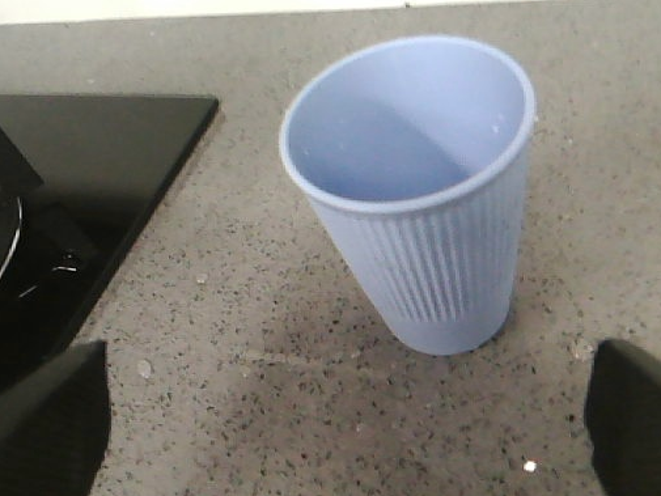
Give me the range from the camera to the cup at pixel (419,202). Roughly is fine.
7 in
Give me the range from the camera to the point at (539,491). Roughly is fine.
9 in
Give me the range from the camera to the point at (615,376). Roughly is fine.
4 in
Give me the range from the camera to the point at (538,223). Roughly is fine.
12 in
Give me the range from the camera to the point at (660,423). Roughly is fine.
3 in
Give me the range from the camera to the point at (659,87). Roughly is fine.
13 in
